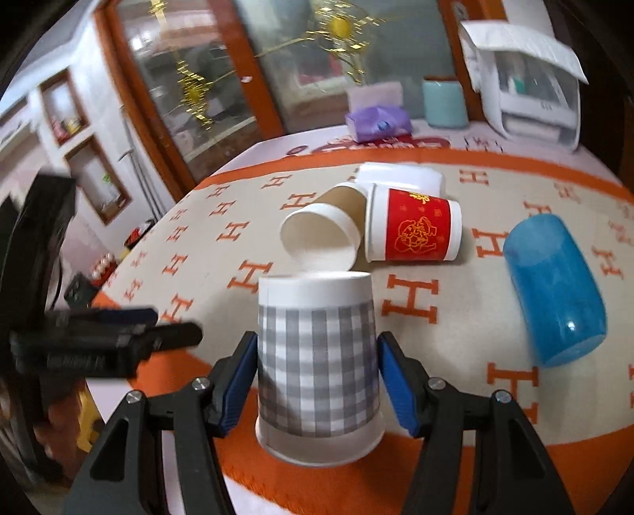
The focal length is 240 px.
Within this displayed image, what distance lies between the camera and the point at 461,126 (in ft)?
1.40

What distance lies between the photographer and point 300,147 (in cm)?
56.1

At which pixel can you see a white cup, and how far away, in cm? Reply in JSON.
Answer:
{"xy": [400, 174], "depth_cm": 22.0}

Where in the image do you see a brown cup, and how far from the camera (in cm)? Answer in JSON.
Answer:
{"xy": [321, 234], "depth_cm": 20.3}

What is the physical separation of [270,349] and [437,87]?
1.974ft

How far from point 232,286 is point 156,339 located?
15.0 cm

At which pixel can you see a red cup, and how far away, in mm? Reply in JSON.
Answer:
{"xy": [414, 229], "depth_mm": 171}

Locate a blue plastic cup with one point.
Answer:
(554,285)

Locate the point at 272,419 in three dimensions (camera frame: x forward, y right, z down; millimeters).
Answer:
(90, -20, 64)

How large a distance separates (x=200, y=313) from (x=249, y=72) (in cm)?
79.4

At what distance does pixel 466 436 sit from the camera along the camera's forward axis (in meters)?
0.10

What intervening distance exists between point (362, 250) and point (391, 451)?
0.18m

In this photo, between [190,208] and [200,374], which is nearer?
[200,374]

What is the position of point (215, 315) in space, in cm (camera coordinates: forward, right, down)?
(23.4, -10.6, 4.5)

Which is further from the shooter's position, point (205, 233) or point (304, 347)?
point (205, 233)

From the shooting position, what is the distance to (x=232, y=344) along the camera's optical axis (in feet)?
0.67

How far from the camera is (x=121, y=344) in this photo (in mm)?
79

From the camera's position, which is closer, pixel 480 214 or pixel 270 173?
pixel 480 214

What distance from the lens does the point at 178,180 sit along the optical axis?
113.9 cm

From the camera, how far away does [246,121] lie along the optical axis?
86.1cm

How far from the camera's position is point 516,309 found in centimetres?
14.4

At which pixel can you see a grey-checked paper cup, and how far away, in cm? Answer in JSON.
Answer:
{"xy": [317, 364], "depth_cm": 8.9}
